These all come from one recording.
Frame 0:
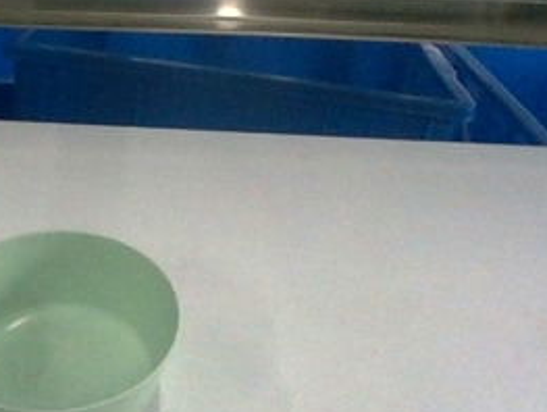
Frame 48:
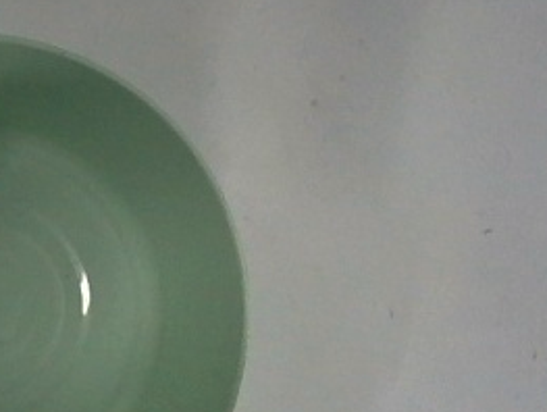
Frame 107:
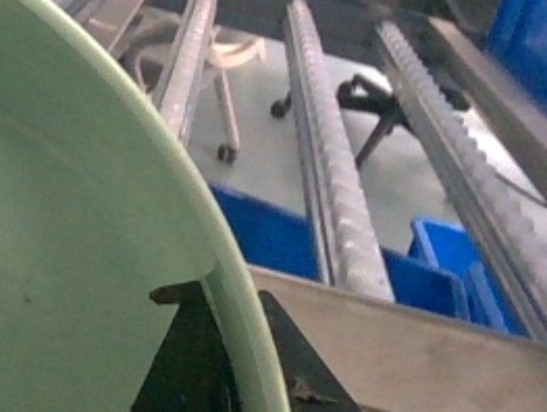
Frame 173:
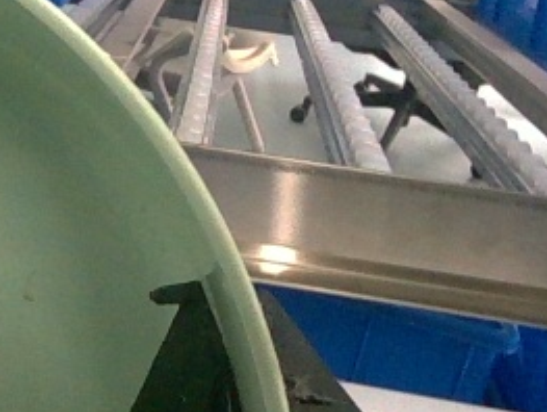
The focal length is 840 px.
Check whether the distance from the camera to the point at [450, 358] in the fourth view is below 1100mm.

yes

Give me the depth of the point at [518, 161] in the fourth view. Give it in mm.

about 759mm

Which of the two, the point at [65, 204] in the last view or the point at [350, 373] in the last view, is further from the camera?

the point at [350, 373] in the last view

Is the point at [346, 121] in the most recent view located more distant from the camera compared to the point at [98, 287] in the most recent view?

yes

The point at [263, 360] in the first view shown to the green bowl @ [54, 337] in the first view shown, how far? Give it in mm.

about 109mm

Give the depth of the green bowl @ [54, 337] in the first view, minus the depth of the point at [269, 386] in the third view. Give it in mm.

355mm

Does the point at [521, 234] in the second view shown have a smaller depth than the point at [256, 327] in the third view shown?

no

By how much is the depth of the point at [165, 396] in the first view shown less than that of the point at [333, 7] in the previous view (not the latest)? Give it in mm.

872mm

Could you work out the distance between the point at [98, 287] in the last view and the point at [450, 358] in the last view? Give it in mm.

about 847mm

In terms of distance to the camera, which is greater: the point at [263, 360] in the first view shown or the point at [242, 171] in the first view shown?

the point at [242, 171] in the first view shown

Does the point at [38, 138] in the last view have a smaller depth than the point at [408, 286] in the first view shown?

yes

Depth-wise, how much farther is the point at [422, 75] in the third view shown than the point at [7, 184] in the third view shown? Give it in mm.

about 958mm

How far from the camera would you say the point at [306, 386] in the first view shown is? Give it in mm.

about 437mm

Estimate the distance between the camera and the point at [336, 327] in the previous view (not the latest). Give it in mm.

about 488mm

